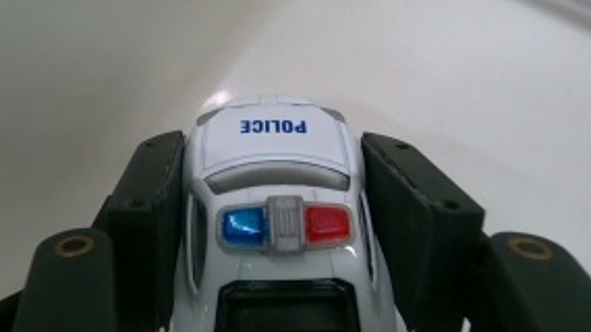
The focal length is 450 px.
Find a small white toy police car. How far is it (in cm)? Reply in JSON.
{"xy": [285, 316], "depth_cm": 7.7}
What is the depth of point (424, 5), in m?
0.14
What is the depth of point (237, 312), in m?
0.08
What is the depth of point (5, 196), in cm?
9.9
